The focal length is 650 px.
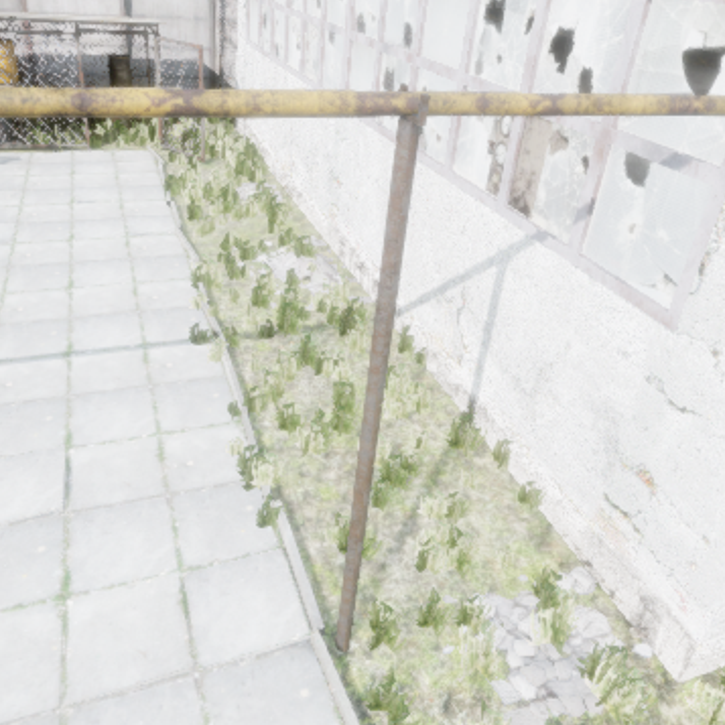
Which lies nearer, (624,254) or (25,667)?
(25,667)

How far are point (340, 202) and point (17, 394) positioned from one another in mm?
6477

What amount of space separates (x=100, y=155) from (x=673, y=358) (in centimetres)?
1542

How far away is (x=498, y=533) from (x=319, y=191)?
8215 millimetres

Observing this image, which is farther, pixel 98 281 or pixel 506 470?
pixel 98 281

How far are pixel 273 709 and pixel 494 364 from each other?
429 centimetres

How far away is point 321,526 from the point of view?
6821 millimetres

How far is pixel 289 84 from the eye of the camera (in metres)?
13.9

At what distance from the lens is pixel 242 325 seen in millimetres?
9911

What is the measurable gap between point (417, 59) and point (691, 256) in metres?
5.12

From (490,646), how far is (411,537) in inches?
54.0

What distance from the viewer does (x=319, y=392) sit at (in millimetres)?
8702

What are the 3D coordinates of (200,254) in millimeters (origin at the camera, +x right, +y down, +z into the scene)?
(-3062, -2057, 11870)

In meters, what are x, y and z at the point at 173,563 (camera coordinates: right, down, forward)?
(-1.80, 1.86, 6.26)

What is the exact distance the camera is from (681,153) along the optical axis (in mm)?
4996

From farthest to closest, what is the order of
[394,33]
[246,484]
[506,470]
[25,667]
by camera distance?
[394,33] → [506,470] → [246,484] → [25,667]

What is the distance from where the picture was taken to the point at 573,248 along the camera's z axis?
6249mm

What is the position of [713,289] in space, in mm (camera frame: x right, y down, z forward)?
(2566, -565, 4869)

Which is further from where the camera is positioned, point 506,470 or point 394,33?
point 394,33

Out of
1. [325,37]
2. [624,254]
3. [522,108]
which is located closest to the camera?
[522,108]

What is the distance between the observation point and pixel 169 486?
7045 millimetres

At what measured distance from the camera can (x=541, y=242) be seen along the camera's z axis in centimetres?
667

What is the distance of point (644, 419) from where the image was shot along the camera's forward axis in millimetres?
5717
